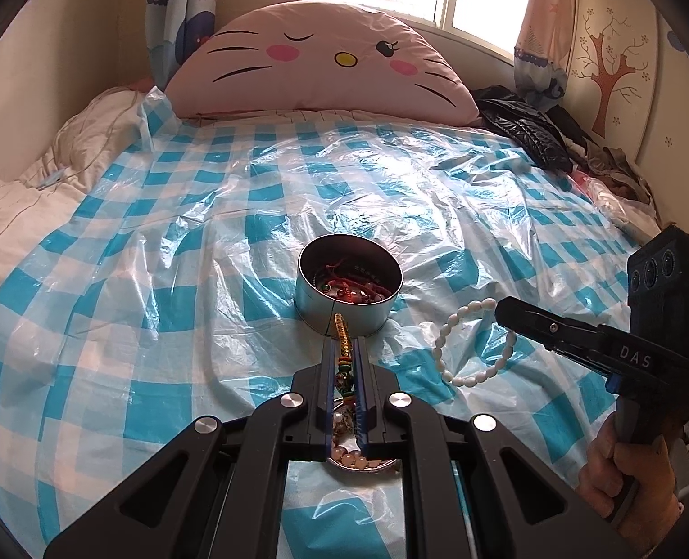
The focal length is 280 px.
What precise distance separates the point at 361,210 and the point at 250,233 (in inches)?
6.36

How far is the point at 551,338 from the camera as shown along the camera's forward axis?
0.13 meters

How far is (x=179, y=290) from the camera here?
25.3cm

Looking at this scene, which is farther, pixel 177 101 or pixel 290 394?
pixel 177 101

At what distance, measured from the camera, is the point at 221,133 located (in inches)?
24.63

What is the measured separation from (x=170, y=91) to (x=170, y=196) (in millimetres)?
512

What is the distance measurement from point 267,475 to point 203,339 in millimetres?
200

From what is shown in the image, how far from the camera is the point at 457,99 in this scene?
30.57 inches

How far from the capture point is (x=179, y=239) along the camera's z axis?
0.30 m

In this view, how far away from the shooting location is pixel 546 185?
0.64 meters

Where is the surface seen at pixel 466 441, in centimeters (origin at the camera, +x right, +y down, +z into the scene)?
(3.4, 4.5, 6.2)

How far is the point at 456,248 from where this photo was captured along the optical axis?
33.1cm

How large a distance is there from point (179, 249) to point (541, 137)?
1.12 metres

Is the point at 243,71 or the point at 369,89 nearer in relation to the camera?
the point at 243,71

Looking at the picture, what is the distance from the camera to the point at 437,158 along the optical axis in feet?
2.05

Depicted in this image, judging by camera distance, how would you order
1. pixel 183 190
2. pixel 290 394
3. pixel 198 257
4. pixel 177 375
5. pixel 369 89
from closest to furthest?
pixel 290 394 < pixel 177 375 < pixel 198 257 < pixel 183 190 < pixel 369 89

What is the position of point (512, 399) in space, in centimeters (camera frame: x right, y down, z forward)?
(14.9, 10.7, 19.6)

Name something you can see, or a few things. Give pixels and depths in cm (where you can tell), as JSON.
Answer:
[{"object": "pink cat-face pillow", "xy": [324, 69], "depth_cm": 66.8}, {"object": "blue-and-white checked plastic sheet", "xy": [432, 199], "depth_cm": 42.5}, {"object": "white bead bracelet", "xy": [468, 343]}, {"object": "braided cord bracelet", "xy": [342, 339]}, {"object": "bed", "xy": [116, 298], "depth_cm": 21.0}, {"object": "round metal tin", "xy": [348, 298]}]
